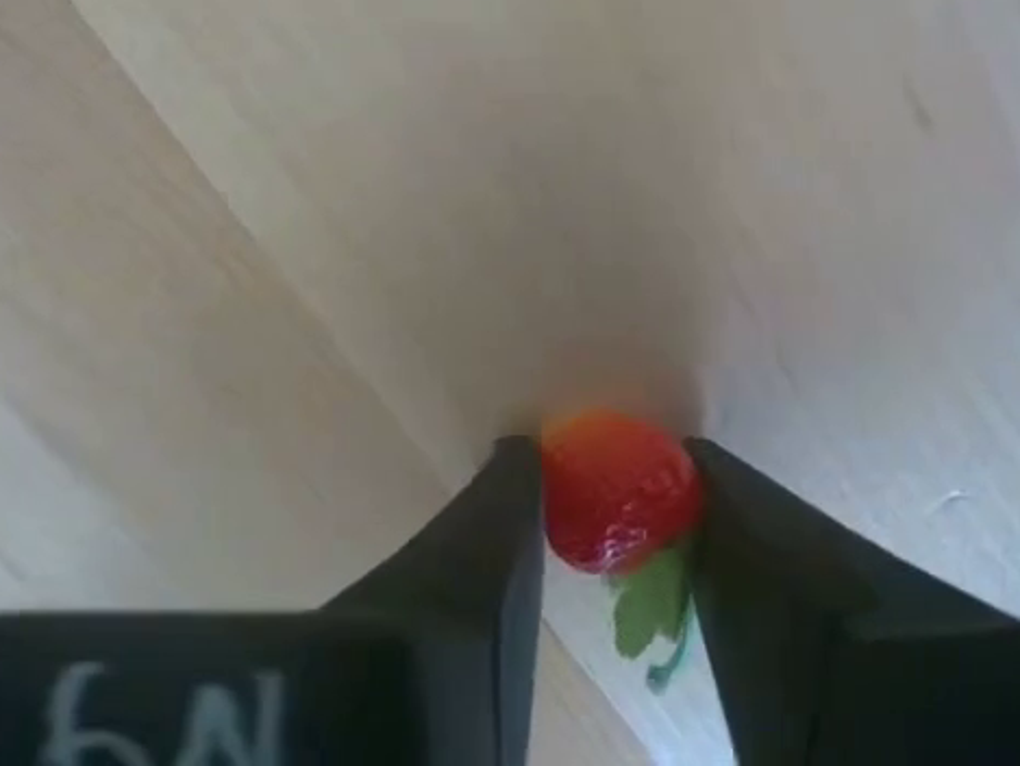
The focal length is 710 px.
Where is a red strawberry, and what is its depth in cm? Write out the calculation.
Position in the image: (620, 473)
Edge pixels: (617, 415), (626, 571)
Size in the image = sqrt((626 - 617)**2 + (571 - 415)**2) = 156 px
Real size ~ 2.1 cm
Distance from the camera = focal length * real size / size in the image = 710 * 2.1 / 156 = 9.6 cm
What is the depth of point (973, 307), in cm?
9.8
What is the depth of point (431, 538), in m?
0.075
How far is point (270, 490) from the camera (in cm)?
10.4
